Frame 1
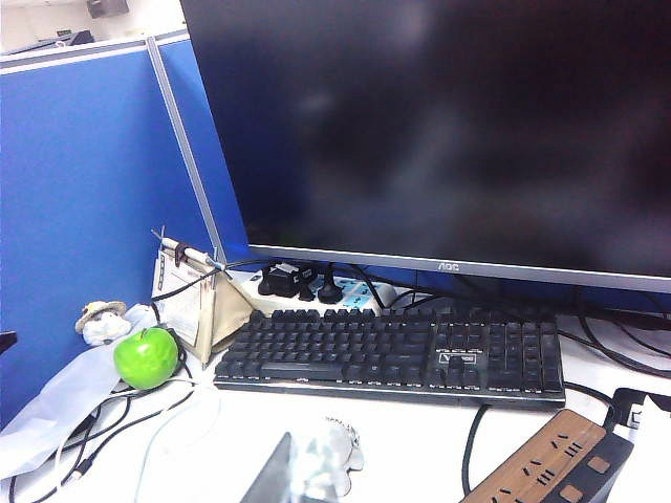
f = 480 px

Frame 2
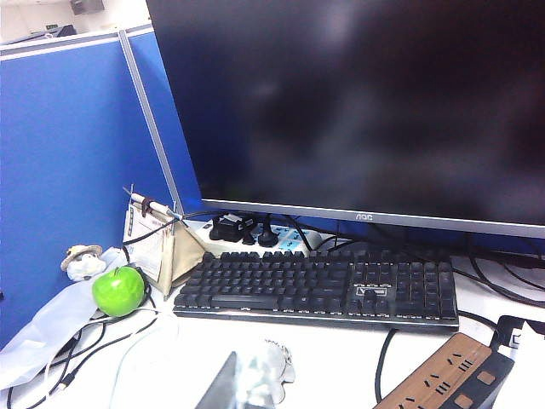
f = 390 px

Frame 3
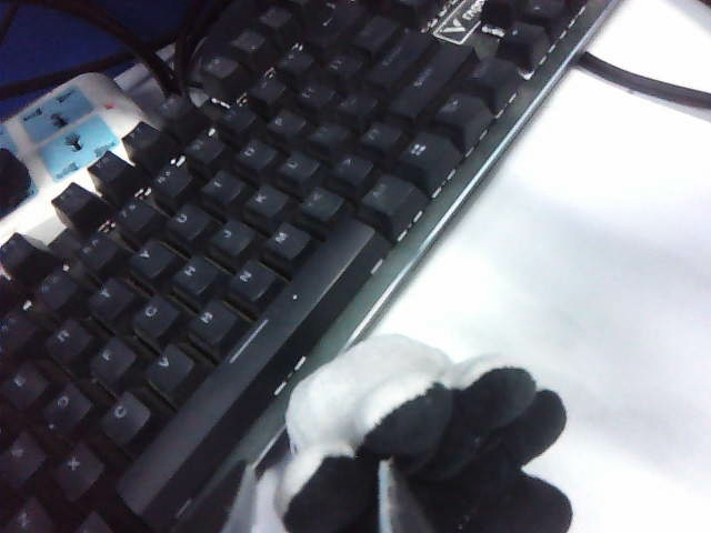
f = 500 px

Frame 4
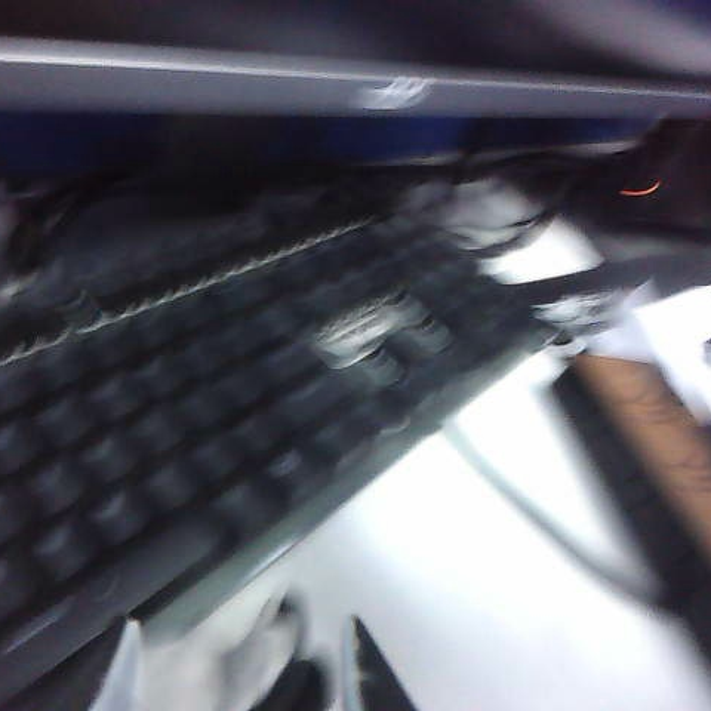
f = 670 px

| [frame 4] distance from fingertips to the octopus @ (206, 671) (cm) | 14 |
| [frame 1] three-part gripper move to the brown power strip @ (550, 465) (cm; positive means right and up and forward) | 19, -29, 20 |
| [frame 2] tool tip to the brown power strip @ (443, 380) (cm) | 40 |
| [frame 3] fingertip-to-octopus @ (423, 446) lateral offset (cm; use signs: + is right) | 2 |
